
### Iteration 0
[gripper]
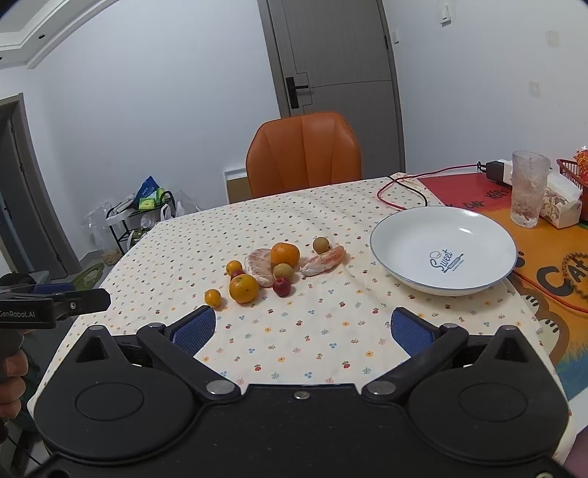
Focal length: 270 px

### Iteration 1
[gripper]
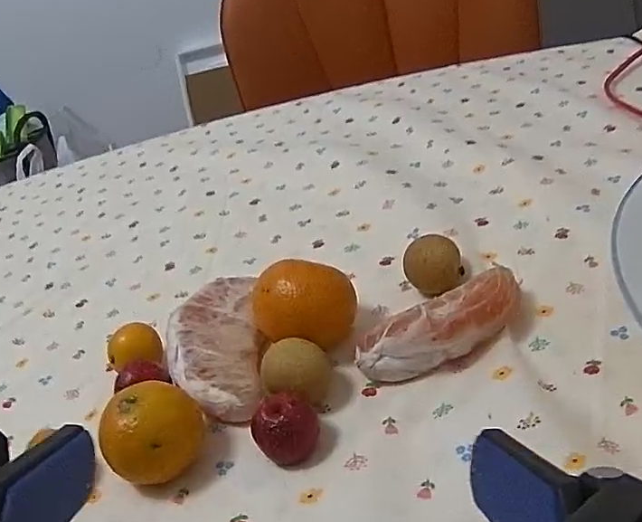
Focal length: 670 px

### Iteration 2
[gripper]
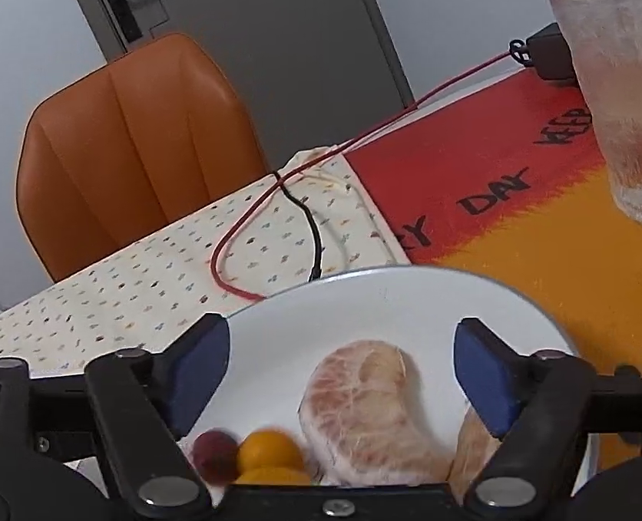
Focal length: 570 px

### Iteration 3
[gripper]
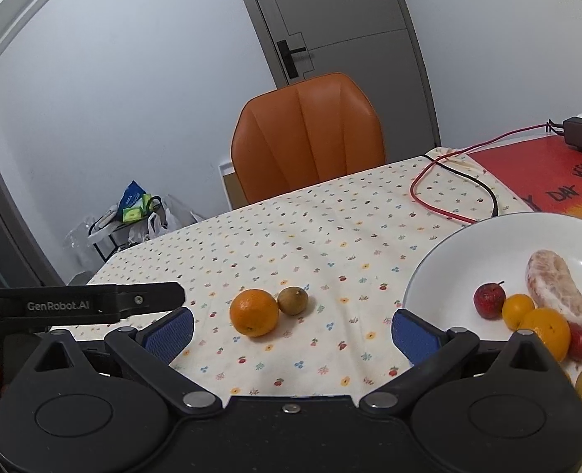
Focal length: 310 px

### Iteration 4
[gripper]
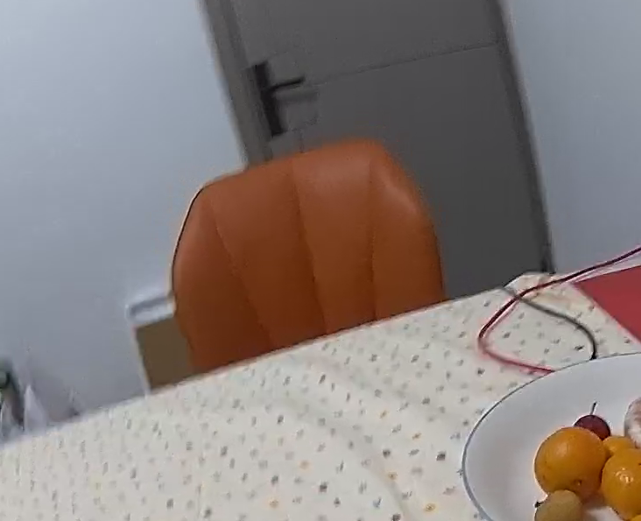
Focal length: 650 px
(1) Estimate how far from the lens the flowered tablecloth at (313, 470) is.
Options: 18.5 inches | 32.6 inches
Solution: 18.5 inches
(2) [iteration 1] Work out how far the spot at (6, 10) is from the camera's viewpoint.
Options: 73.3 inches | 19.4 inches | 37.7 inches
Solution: 73.3 inches
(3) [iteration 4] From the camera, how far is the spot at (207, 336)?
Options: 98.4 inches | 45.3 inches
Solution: 45.3 inches
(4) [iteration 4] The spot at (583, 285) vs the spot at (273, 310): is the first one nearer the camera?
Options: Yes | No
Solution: Yes
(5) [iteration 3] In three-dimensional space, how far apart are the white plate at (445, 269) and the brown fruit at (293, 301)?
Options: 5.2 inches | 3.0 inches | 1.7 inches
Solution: 5.2 inches
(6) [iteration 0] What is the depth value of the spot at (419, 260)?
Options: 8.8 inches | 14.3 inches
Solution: 14.3 inches
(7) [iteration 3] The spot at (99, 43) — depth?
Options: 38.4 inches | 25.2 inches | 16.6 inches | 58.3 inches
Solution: 58.3 inches
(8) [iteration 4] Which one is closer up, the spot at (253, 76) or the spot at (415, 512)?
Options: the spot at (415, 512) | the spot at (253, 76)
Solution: the spot at (415, 512)
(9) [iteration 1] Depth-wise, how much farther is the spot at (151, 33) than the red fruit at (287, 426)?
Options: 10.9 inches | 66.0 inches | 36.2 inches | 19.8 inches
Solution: 66.0 inches
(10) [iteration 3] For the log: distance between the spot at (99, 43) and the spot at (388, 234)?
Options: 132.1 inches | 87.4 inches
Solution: 87.4 inches
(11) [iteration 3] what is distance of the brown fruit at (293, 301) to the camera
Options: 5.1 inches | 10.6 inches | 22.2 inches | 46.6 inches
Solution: 10.6 inches
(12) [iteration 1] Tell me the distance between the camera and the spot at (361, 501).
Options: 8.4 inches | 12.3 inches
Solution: 8.4 inches
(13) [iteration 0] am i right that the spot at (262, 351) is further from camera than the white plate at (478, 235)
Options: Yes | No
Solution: No
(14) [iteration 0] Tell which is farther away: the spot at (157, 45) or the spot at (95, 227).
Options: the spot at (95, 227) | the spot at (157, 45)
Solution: the spot at (95, 227)
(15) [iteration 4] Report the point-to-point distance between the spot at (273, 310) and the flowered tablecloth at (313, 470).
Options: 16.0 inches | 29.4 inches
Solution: 29.4 inches
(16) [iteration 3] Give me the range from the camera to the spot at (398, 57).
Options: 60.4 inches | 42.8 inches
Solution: 60.4 inches
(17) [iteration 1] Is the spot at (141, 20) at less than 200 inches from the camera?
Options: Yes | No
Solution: Yes
